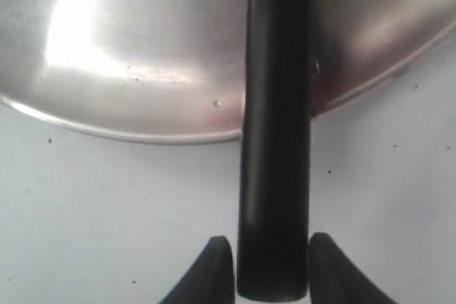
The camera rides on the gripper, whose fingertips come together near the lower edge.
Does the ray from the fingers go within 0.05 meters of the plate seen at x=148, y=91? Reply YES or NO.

NO

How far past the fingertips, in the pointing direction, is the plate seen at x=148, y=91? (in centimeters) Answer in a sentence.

The fingertips would come level with the plate seen at x=148, y=91 after a forward move of 5.0 centimeters.

